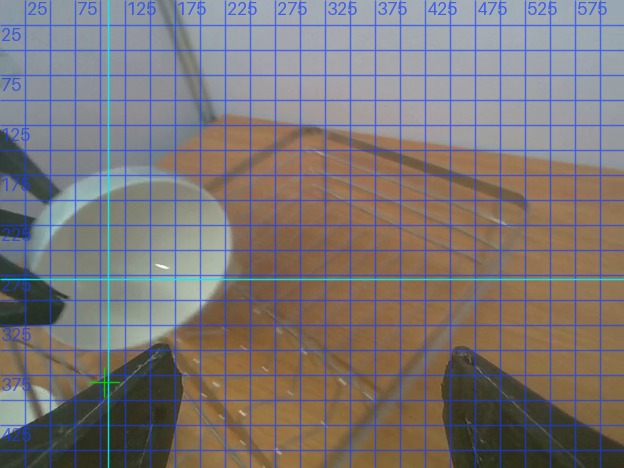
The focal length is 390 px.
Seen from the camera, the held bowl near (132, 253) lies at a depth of nine inches.
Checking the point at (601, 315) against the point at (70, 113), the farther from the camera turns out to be the point at (70, 113).
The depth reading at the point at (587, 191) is nineteen inches.
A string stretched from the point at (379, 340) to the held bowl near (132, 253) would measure ten inches.
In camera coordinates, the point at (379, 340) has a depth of fifteen inches.
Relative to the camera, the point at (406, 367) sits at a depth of fourteen inches.
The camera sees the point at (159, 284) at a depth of ten inches.
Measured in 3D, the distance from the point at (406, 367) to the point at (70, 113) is twenty-six inches.
